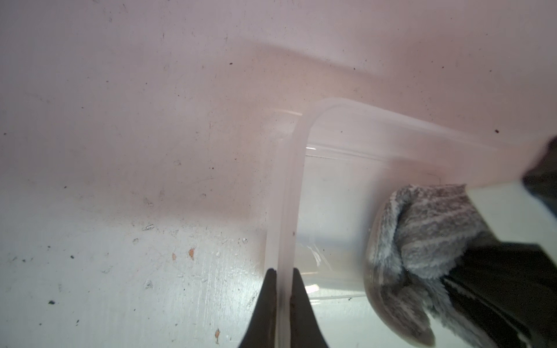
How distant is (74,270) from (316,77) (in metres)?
0.22

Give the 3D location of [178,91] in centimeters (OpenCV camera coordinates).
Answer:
(-7.4, -5.5, 14.2)

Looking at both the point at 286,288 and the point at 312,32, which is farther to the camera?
the point at 312,32

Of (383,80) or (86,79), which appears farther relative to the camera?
(383,80)

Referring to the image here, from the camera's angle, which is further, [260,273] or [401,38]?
[401,38]

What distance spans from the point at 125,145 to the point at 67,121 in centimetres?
3.7

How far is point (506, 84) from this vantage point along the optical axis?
200 mm

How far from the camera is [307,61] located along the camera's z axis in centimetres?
15.9

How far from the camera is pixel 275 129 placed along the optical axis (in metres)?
0.15

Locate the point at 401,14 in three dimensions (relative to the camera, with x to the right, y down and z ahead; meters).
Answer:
(0.110, -0.133, 0.176)

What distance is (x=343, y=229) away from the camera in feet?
0.53

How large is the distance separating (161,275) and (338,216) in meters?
0.14

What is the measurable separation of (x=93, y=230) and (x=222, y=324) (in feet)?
0.36

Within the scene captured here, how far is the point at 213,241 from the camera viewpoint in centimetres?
14.7

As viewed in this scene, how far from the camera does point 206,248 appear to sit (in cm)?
14.6

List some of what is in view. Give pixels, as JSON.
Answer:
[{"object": "grey fluffy cloth", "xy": [422, 235]}]

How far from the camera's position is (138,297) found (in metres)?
0.14

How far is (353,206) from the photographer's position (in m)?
0.16
